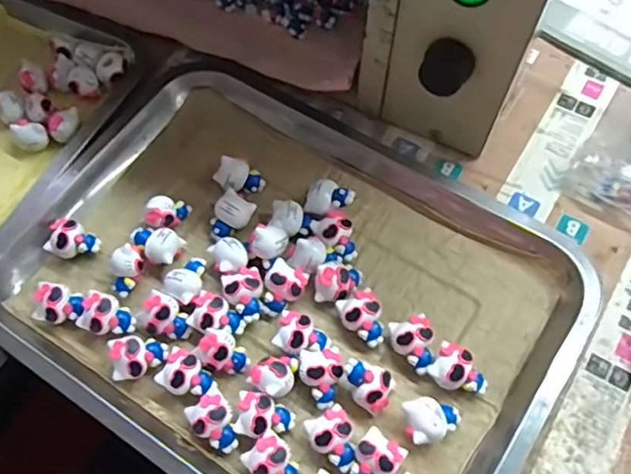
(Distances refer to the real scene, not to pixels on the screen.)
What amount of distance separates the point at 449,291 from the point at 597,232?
0.382 feet

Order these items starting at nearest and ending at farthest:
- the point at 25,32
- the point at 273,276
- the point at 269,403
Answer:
the point at 269,403
the point at 273,276
the point at 25,32

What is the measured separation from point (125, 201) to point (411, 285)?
212 millimetres

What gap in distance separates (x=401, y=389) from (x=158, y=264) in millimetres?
181

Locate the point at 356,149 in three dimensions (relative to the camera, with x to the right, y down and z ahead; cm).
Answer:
(3.0, -6.7, 47.3)

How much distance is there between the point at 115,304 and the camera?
368mm

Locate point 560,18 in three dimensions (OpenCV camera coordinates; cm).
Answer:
(19.8, -17.6, 51.3)

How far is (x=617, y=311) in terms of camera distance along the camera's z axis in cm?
39.7

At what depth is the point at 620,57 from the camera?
49.5 cm

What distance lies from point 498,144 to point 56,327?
34.3cm

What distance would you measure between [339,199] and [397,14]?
0.120 m

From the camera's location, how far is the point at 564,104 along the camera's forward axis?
0.480 m

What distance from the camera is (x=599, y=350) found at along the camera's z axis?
15.10 inches

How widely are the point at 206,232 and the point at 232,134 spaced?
3.38 inches

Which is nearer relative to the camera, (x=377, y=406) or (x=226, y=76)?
(x=377, y=406)

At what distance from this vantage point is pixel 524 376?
36.0 centimetres

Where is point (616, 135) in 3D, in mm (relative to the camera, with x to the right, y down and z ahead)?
(204, -68, 426)

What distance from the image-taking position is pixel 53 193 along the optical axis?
1.367ft

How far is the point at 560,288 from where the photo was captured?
39.0 centimetres

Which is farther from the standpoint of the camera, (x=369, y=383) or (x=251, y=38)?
(x=251, y=38)

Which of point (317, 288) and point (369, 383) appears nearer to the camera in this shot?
point (369, 383)

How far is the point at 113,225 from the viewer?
41.7 cm

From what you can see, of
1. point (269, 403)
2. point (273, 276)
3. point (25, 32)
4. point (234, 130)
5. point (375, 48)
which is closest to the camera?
point (269, 403)
